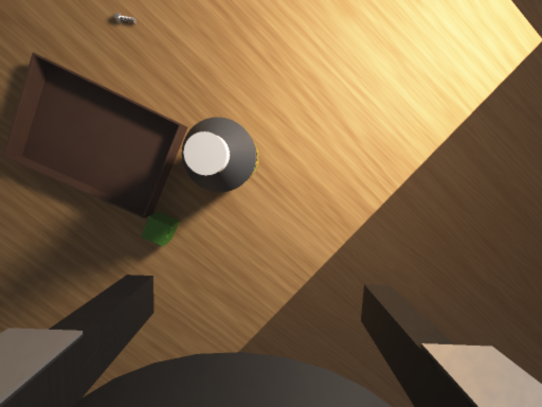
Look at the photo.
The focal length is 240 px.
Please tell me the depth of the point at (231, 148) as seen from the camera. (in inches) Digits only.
7.4

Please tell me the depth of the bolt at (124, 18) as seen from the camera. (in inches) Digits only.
11.3

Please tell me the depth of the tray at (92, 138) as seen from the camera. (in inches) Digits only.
12.3

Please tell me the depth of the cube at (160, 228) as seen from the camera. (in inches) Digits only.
12.1

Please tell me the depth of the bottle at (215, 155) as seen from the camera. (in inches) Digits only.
6.5

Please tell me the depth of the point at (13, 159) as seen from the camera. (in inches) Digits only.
11.6

